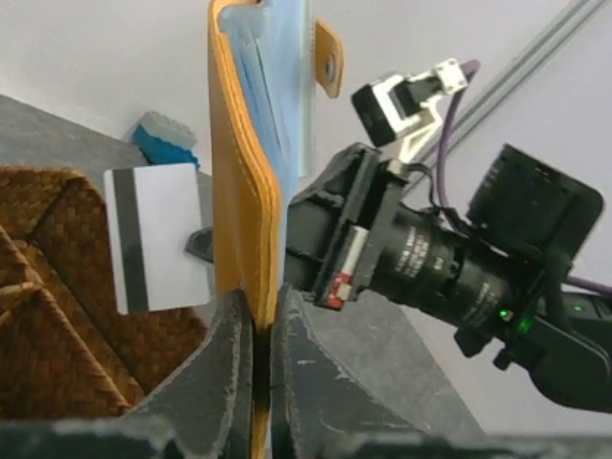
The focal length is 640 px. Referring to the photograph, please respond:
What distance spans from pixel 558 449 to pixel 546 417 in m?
0.907

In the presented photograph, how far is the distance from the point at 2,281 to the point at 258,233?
0.294 m

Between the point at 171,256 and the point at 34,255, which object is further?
the point at 34,255

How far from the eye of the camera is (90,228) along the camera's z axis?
46.5 centimetres

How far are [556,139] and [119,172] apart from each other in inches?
29.52

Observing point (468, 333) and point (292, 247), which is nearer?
point (292, 247)

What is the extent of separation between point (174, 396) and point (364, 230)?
289 mm

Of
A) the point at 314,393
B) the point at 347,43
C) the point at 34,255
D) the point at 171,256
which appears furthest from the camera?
the point at 347,43

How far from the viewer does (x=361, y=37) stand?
0.818m

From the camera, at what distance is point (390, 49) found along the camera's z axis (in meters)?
0.858

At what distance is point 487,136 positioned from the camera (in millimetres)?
1007

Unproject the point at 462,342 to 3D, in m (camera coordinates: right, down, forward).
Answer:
(0.103, 0.074, 0.426)

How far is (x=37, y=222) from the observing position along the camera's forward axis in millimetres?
479

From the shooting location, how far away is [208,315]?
46.4cm

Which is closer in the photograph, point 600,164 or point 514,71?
point 600,164

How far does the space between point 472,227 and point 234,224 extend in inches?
11.58

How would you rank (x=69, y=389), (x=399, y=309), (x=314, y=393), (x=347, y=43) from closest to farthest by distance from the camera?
(x=314, y=393) → (x=69, y=389) → (x=347, y=43) → (x=399, y=309)

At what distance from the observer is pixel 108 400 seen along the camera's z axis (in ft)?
1.091

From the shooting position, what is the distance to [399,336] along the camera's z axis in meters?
0.902

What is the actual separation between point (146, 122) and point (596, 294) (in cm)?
52.8

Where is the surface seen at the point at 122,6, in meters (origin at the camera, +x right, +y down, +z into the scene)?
(-0.189, -0.230, 0.642)

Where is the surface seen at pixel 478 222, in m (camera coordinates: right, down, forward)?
(0.105, -0.004, 0.394)

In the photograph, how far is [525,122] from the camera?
976 millimetres
